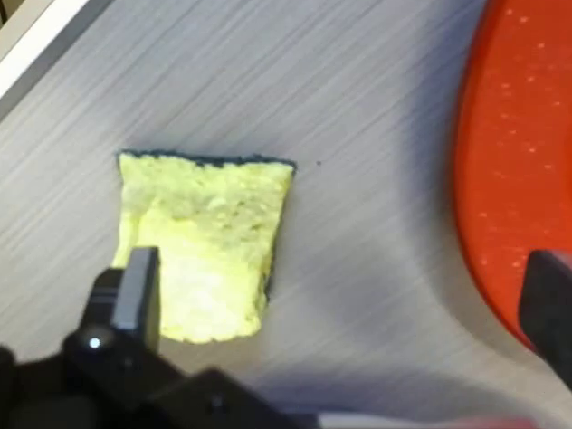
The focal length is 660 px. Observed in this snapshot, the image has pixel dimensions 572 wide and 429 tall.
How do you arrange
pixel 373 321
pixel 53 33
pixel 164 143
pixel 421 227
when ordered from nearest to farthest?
pixel 53 33, pixel 164 143, pixel 421 227, pixel 373 321

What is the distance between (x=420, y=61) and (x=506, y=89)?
0.080 feet

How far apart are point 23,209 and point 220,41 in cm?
8.6

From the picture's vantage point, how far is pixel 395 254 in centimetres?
24.0

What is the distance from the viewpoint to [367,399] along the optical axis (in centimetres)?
28.9

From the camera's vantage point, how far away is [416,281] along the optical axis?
0.817 ft

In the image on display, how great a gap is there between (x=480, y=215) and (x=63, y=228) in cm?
13.4

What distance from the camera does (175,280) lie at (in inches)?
8.23

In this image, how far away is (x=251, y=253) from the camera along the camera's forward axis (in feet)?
0.67

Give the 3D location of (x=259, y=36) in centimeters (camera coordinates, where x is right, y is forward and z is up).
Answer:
(-0.8, 18.4, 5.0)

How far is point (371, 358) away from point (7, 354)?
0.613 feet

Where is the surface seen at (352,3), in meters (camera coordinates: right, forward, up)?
(0.018, 0.182, 0.057)

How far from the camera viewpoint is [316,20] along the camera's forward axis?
184 mm

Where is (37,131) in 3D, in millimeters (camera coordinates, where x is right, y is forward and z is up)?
(-75, 194, 25)

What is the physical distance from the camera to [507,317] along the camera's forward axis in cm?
23.8

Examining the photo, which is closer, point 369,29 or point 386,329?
point 369,29

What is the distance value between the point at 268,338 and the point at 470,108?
0.12m

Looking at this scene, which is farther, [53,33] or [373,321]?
[373,321]

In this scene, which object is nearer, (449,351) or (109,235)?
(109,235)

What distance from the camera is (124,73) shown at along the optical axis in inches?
7.32

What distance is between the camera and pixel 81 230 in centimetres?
21.7

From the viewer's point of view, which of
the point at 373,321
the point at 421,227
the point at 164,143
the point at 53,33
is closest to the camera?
the point at 53,33

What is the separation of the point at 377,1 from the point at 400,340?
0.453ft
